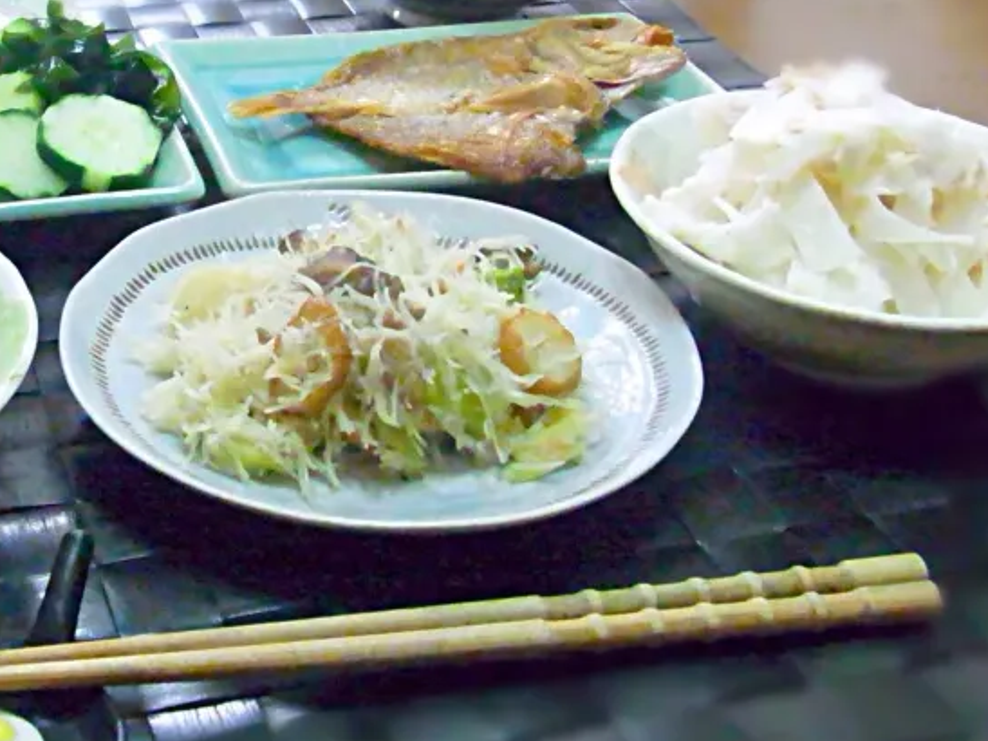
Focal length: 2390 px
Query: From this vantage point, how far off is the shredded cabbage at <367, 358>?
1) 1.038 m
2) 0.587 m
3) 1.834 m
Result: 2
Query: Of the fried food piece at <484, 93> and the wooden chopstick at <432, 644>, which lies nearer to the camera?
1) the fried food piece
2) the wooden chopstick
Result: 2
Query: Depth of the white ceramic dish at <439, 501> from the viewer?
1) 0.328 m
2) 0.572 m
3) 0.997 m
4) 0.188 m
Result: 2
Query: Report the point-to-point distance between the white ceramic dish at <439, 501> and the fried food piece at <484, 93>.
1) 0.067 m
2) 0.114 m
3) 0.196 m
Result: 3
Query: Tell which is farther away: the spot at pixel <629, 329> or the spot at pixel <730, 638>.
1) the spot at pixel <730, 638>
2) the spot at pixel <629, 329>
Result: 2
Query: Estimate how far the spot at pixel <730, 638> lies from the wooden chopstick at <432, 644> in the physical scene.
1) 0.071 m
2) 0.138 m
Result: 1
